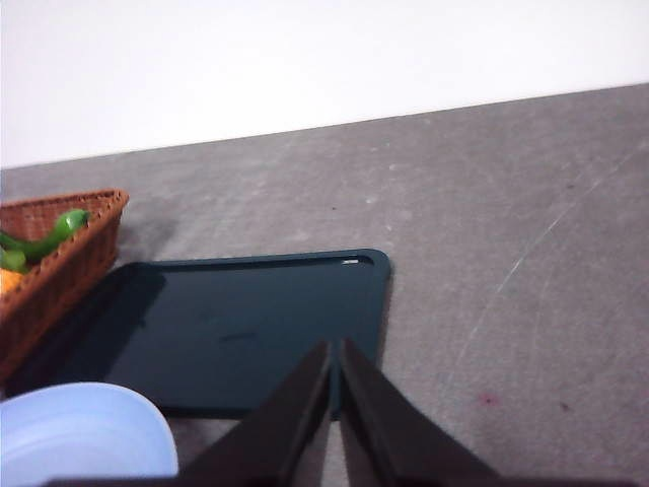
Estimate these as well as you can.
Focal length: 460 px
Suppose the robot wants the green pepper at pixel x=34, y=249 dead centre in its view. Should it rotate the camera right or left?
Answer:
Left.
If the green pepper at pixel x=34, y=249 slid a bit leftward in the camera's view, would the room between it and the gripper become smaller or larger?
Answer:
Larger.
